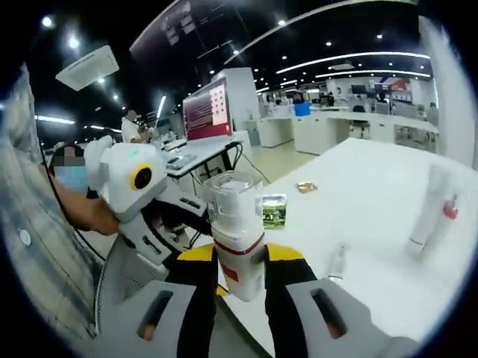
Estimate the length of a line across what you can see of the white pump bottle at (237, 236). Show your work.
True size ~ 3.3 cm
Edges: (212, 238), (265, 234)
Size in pixels = sqrt((265 - 212)**2 + (238 - 234)**2) = 53 px
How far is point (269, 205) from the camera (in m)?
0.459
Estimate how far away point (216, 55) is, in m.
3.267
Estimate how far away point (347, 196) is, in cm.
39.1
